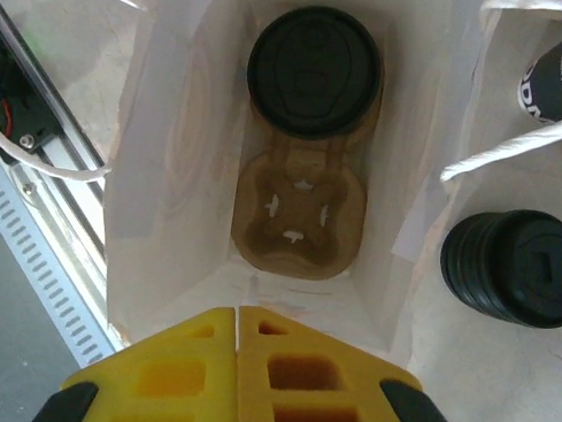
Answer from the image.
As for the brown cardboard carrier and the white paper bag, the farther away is the brown cardboard carrier.
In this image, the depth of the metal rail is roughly 19 inches.
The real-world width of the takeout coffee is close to 3 inches.
